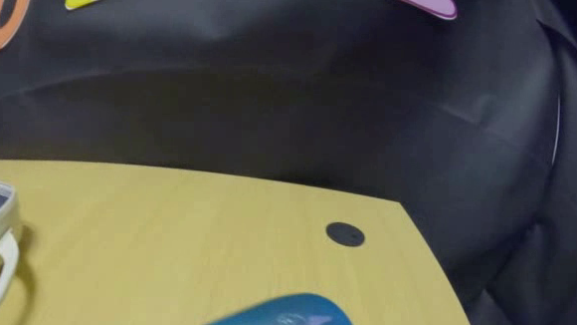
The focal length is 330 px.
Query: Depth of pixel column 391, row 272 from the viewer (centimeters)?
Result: About 36.8 centimeters
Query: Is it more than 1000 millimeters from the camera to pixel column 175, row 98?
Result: No
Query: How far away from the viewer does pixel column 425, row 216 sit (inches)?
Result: About 25.2 inches
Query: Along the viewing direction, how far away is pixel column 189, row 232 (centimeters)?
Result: About 39.0 centimeters
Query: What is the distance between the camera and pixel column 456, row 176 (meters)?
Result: About 0.602 meters
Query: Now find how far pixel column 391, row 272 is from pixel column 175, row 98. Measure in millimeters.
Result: About 477 millimeters
